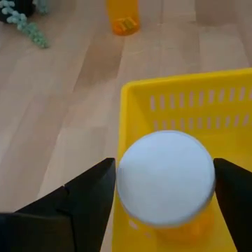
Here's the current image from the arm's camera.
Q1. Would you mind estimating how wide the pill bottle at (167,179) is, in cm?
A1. I'd put it at 4.1cm.

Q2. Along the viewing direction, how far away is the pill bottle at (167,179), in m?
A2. Maybe 0.095m.

